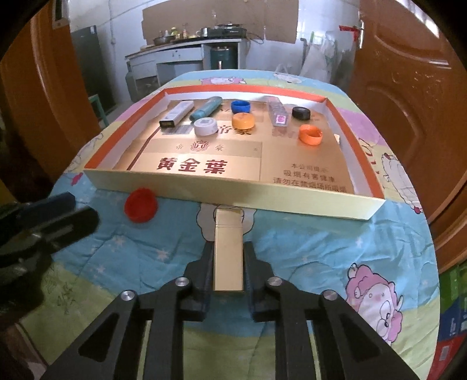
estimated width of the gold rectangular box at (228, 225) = 18 mm
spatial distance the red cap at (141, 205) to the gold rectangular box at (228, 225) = 82 mm
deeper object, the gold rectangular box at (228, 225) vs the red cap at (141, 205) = the red cap
